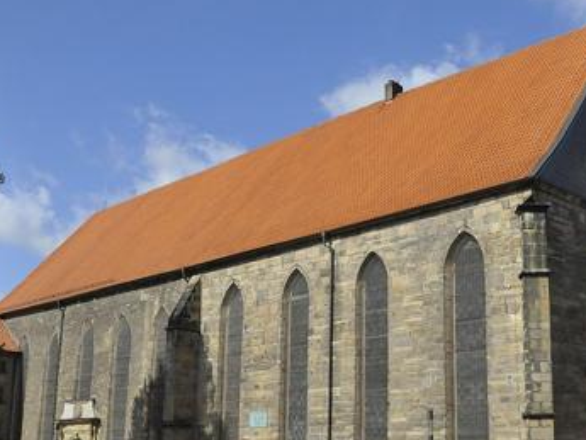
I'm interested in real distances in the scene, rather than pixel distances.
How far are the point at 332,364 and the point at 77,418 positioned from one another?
14950 millimetres

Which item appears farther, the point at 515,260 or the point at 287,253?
the point at 287,253

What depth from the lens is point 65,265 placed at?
44235 mm

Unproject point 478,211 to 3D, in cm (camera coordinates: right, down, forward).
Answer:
(472, -22, 2324)

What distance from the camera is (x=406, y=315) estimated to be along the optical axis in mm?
24373

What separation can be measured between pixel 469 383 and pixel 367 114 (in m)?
13.6

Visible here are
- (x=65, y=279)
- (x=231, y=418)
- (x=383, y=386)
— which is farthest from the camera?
(x=65, y=279)

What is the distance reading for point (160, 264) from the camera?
3501 centimetres

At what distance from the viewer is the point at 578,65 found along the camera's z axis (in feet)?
84.8

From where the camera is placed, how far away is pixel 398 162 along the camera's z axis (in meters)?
28.2

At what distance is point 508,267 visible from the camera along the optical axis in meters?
22.1

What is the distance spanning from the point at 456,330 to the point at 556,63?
9.03 metres

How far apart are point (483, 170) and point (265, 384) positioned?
9.79m

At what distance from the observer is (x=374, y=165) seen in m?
29.2

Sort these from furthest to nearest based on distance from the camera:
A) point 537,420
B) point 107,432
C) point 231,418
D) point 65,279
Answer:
point 65,279, point 107,432, point 231,418, point 537,420

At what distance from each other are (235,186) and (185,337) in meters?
7.83

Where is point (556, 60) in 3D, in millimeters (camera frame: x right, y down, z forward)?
(7868, -4790, 26996)

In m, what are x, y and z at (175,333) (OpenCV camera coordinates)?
(-3.87, 3.79, 31.39)

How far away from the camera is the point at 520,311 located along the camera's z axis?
70.8ft

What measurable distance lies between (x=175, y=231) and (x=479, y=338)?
17466mm

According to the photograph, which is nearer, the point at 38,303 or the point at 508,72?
the point at 508,72

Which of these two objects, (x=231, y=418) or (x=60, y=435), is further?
(x=60, y=435)

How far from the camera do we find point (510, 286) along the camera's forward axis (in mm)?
21944
